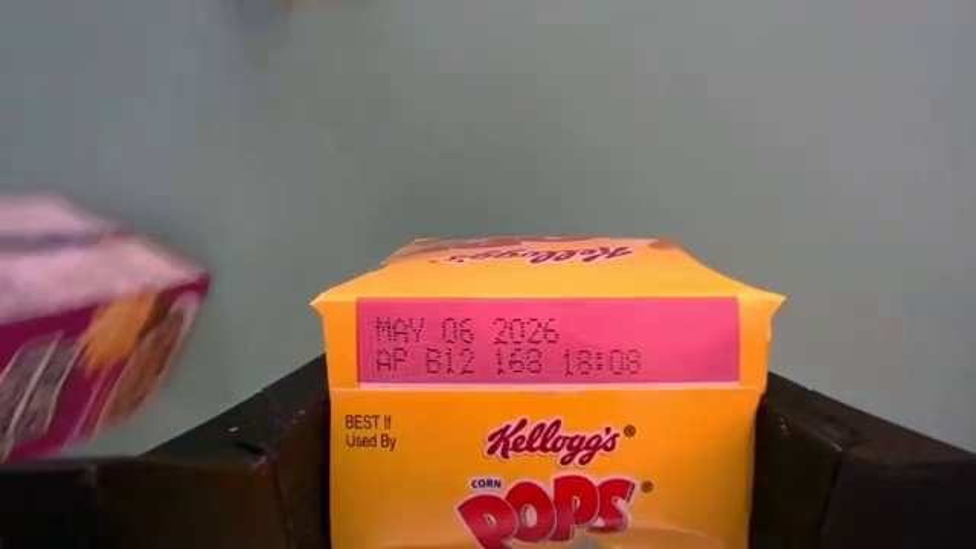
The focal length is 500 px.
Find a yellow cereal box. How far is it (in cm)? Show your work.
Position in the image: (546, 359)
Edges: (330, 392), (761, 392)
Apparent size = 761 − 330 = 431 px
True size ≈ 6.6 cm
Depth = focal length × true size / apparent size = 500 × 6.6 / 431 = 7.7 cm
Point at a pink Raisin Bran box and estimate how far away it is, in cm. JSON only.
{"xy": [102, 296], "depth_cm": 19.1}
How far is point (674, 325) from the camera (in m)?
0.074
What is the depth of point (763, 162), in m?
0.238
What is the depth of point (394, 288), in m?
0.077
